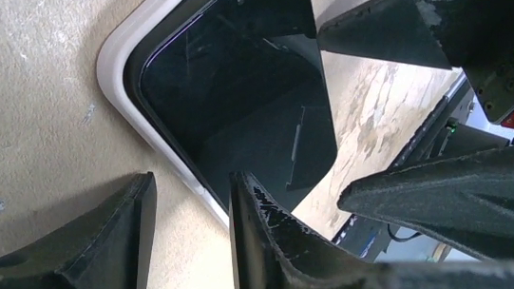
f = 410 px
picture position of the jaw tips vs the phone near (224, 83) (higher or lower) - lower
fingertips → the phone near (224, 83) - 3.8 centimetres
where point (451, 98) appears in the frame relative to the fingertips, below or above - above
